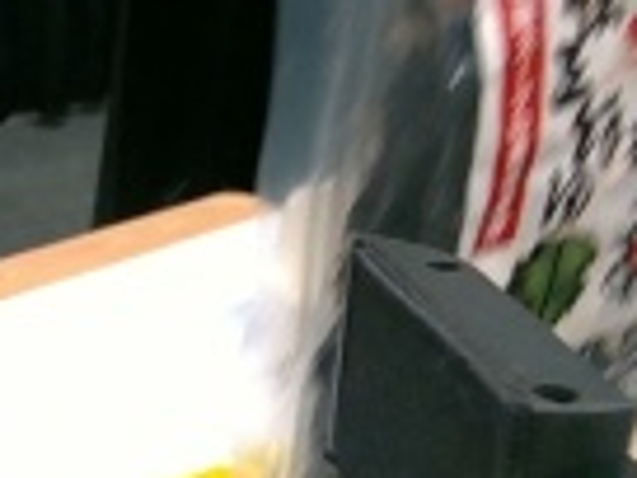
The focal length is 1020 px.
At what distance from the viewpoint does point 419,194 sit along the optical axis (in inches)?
9.03

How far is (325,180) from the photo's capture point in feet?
0.69

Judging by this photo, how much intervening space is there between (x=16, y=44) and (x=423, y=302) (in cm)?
266.4

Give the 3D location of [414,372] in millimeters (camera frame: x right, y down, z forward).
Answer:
(8, 12, 97)

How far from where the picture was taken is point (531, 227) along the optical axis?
9.96 inches

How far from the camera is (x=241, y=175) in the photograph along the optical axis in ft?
5.30

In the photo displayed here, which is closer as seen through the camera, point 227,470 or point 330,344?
point 330,344

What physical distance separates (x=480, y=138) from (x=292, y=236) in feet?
0.15

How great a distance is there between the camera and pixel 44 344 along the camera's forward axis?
53.7cm

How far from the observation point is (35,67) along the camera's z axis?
266.6cm

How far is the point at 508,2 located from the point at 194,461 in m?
0.30

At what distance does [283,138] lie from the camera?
0.683ft

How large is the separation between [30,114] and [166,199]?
122.5 centimetres

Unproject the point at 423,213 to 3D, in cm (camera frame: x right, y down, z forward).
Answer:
(2.1, -0.5, 23.2)

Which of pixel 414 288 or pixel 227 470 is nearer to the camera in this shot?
pixel 414 288

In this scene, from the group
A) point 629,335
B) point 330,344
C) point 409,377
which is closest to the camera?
point 409,377

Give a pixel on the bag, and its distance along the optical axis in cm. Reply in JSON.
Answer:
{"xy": [601, 63], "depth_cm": 24.9}

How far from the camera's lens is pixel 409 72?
217mm
